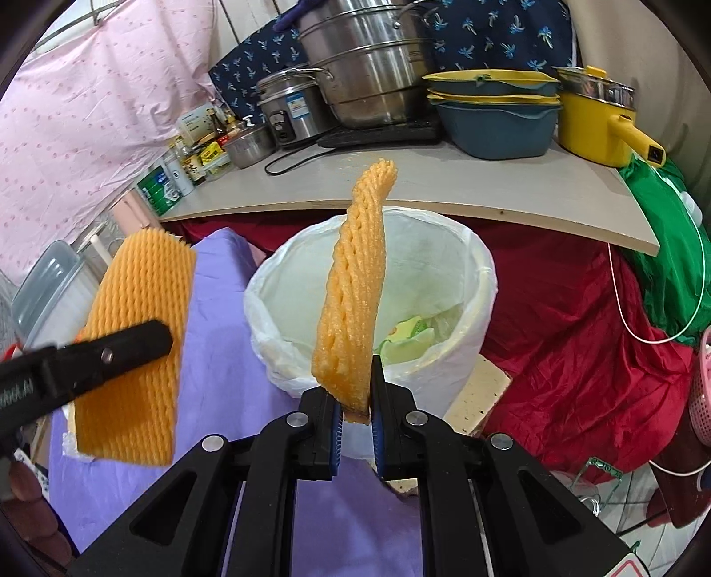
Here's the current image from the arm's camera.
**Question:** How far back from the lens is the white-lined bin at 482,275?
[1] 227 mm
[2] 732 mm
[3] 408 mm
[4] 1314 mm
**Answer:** 1

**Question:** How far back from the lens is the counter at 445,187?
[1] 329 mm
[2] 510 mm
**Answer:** 1

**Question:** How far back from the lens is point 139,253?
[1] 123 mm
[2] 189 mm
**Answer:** 1

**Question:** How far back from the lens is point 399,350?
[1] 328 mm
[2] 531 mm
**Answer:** 1

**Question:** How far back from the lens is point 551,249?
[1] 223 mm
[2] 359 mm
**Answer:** 2

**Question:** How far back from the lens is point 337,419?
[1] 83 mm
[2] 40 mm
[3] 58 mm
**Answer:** 1

